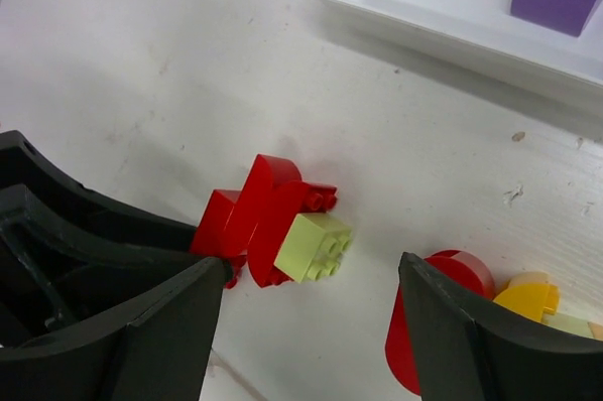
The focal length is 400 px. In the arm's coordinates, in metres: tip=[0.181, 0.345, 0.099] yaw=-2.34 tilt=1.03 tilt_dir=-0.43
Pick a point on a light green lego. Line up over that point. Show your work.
Light green lego: pixel (317, 242)
Going straight down, the gripper lands at: (383, 255)
Gap right in the image ~ -0.023 m
Gap up in the image ~ 0.008 m
Image right, in the arm's axes = (cos(yaw), sin(yaw)) = (cos(-2.34), sin(-2.34)) = (-0.696, -0.718)
Image up, in the arm's axes = (-sin(yaw), cos(yaw)) = (0.718, -0.696)
Move = gap right * image right + gap up * image up = -0.023 * (-0.696, -0.718) + 0.008 * (0.718, -0.696) = (0.022, 0.011) m
Goal = tip + move = (0.181, 0.345) + (0.022, 0.011) = (0.203, 0.356) m
Length of the move = sqrt(0.022**2 + 0.011**2) = 0.025 m
Lined up before the move (within 0.02 m)? 0.025 >= 0.02, so no
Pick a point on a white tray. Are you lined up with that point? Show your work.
White tray: pixel (449, 13)
Going straight down, the gripper lands at: (383, 255)
Gap right in the image ~ 0.040 m
Gap up in the image ~ 0.120 m
Image right, in the arm's axes = (cos(yaw), sin(yaw)) = (cos(-2.34), sin(-2.34)) = (-0.696, -0.718)
Image up, in the arm's axes = (-sin(yaw), cos(yaw)) = (0.718, -0.696)
Move = gap right * image right + gap up * image up = 0.040 * (-0.696, -0.718) + 0.120 * (0.718, -0.696) = (0.058, -0.112) m
Goal = tip + move = (0.181, 0.345) + (0.058, -0.112) = (0.239, 0.233) m
Length of the move = sqrt(0.058**2 + (-0.112)**2) = 0.126 m
Lined up (within 0.02 m)? 0.126 >= 0.02, so no
